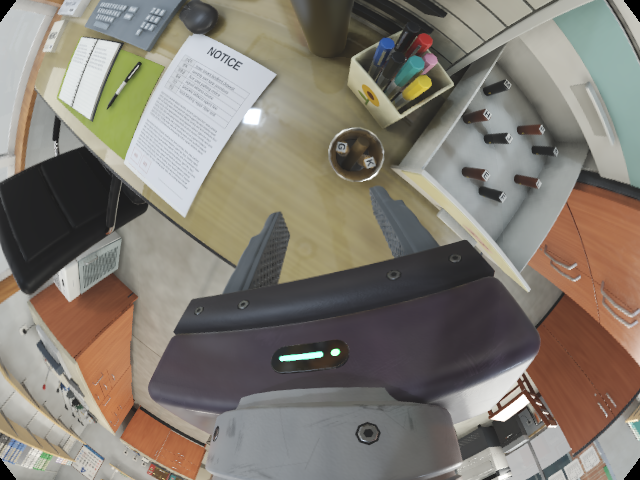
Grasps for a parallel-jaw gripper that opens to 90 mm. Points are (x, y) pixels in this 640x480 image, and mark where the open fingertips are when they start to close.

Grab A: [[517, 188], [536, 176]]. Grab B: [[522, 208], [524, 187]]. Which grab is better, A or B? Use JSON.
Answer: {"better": "A", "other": "finger_hits_object"}

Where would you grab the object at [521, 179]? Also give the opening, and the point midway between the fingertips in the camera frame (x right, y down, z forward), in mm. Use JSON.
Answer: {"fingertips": [[525, 191], [527, 170]], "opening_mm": 38, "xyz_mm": [359, -102, 283]}

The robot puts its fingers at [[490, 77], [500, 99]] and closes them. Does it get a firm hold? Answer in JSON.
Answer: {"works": true}

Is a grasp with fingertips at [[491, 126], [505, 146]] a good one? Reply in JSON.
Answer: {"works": true}

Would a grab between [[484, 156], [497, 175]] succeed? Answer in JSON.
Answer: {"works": false, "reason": "misses"}

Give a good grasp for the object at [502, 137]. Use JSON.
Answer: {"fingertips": [[494, 126], [498, 150]]}

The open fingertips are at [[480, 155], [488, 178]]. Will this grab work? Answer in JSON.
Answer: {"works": false, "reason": "slips"}

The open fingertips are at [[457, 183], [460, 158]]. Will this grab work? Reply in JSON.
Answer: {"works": false, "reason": "misses"}

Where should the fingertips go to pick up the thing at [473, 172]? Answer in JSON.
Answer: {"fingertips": [[472, 185], [475, 161]]}

